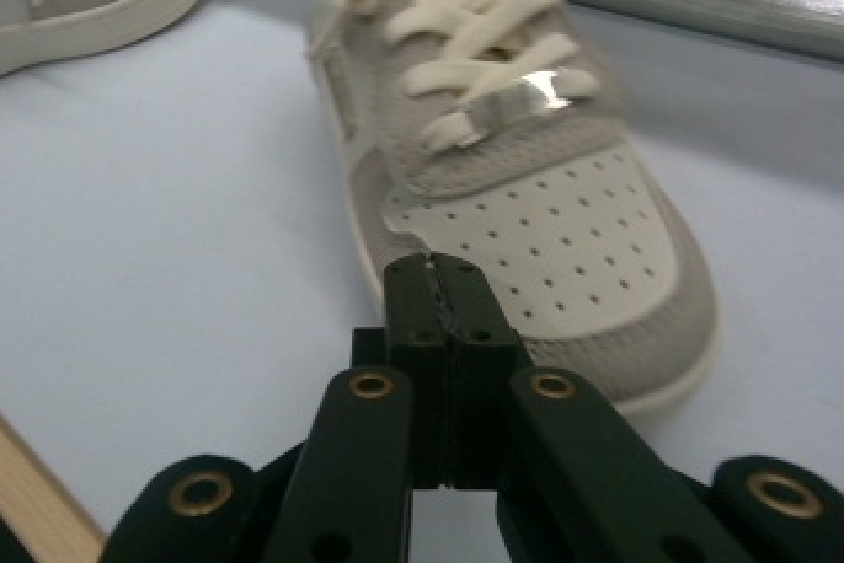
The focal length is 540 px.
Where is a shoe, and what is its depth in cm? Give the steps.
Pixel: (498, 175)
Edge pixels: (362, 254), (621, 121)
Apparent size = sqrt((621 - 362)**2 + (254 - 121)**2) = 291 px
True size ~ 7.2 cm
Distance from the camera = focal length * true size / apparent size = 540 * 7.2 / 291 = 13.4 cm
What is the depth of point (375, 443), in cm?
6.0
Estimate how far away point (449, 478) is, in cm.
7.9
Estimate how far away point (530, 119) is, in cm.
12.7
